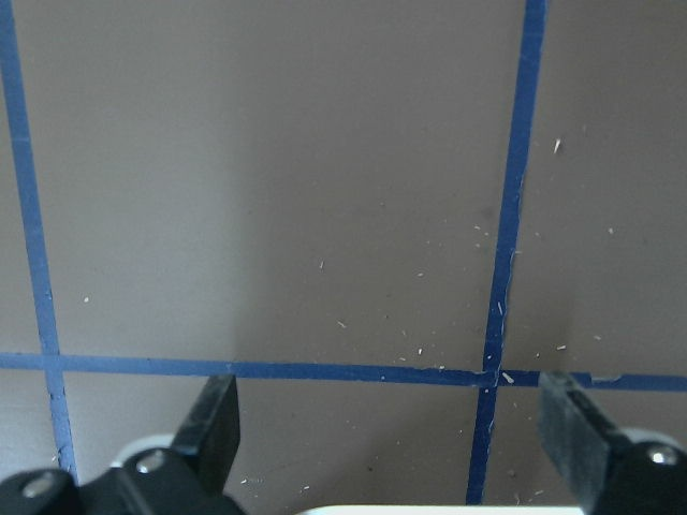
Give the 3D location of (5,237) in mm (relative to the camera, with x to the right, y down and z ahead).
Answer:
(-176, -10, 255)

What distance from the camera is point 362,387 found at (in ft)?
0.898

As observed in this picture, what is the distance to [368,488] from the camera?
292 millimetres

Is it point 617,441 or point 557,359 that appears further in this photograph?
point 557,359

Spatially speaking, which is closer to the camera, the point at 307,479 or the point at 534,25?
the point at 534,25

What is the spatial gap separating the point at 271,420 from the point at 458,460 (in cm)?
10.9

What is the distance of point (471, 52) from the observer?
227mm

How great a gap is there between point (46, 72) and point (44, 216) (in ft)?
0.227

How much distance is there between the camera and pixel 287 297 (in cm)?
26.0

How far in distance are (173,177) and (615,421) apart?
0.880 ft

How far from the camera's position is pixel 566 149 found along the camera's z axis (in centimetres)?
23.7

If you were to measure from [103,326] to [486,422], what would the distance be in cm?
21.4

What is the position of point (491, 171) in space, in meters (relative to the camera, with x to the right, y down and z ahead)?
(0.067, -0.041, 0.241)

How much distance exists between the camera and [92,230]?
253 millimetres

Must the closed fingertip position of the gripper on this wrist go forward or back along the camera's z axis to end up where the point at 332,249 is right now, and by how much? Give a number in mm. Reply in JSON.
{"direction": "forward", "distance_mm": 94}

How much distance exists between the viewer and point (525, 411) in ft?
0.905

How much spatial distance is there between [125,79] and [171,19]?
0.115 ft

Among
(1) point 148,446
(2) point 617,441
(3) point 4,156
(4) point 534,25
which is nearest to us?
(2) point 617,441

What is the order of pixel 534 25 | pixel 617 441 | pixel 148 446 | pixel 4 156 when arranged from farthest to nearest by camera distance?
pixel 148 446 > pixel 4 156 > pixel 534 25 > pixel 617 441

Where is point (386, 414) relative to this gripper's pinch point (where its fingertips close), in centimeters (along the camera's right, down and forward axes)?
(0.8, 4.9, 11.9)

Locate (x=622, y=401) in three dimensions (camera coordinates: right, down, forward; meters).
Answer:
(0.147, 0.079, 0.273)

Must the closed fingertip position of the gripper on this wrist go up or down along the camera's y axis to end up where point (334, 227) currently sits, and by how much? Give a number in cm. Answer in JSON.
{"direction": "up", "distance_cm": 5.3}

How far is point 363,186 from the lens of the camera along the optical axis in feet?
0.801

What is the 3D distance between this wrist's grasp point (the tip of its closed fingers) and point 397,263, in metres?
0.102

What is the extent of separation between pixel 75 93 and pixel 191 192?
0.069 meters

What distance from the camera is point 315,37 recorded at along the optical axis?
226 millimetres

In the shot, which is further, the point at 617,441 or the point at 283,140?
the point at 283,140
